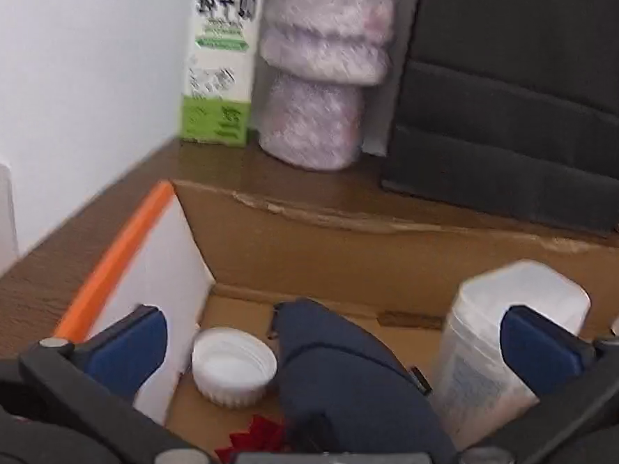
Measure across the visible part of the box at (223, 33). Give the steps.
Real size ~ 7.3 cm
Opposite edges: (188, 28), (258, 38)
Size in the image = sqrt((258 - 188)**2 + (38 - 28)**2) = 71 px
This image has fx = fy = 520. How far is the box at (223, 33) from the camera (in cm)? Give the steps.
Depth = focal length * real size / size in the image = 520 * 7.3 / 71 = 53.5 cm
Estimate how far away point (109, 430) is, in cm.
6.4
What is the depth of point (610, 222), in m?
0.497
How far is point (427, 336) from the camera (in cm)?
31.1
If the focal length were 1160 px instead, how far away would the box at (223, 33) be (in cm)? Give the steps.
Depth = focal length * real size / size in the image = 1160 * 7.3 / 71 = 119.3 cm
